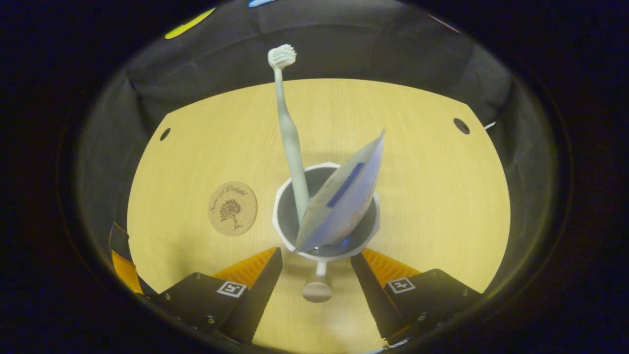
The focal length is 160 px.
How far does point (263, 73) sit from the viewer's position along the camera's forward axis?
37.1cm

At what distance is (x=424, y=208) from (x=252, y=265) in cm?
23.0

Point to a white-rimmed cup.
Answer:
[278,223]

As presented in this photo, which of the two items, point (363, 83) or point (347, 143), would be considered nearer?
point (347, 143)

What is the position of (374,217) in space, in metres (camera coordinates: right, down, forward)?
(0.042, 0.029, 0.106)

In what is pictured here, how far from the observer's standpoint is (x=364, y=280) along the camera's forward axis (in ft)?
0.330

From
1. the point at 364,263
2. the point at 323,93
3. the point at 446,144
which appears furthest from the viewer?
the point at 323,93

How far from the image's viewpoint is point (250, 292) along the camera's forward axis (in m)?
0.066

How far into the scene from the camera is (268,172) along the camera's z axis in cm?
23.1

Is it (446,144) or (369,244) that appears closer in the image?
(369,244)

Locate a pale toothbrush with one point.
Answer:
(290, 142)

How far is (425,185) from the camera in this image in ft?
0.662

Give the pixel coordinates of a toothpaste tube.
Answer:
(344, 196)

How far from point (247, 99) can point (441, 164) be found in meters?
0.436

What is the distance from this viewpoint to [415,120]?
24.7 cm

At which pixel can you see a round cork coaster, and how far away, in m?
(232, 208), 0.211 m

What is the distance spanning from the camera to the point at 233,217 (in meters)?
0.206

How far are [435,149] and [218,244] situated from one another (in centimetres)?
40.9

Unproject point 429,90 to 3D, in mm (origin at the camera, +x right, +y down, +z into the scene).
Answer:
(383, -348, 332)

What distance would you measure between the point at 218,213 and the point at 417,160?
0.332 m

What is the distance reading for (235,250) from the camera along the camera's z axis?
0.191 meters

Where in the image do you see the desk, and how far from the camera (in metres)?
[417,162], 0.216 metres
